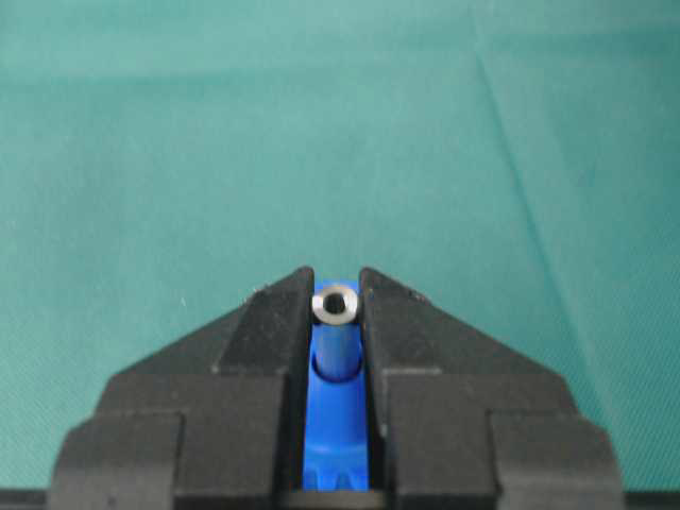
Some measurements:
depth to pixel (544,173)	10.7 inches
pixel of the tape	no tape visible
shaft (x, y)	(337,306)
